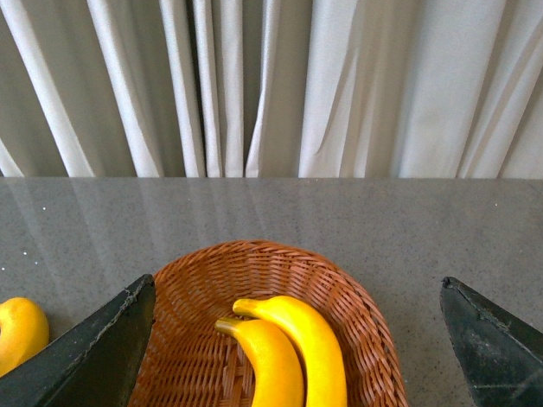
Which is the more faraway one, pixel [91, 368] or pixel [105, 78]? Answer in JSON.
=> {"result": "pixel [105, 78]"}
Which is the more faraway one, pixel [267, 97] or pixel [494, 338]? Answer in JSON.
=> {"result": "pixel [267, 97]"}
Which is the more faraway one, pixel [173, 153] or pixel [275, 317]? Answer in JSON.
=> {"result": "pixel [173, 153]"}
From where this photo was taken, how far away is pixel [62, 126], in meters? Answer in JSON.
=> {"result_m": 0.589}
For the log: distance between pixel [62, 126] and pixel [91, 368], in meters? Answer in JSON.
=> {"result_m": 0.635}
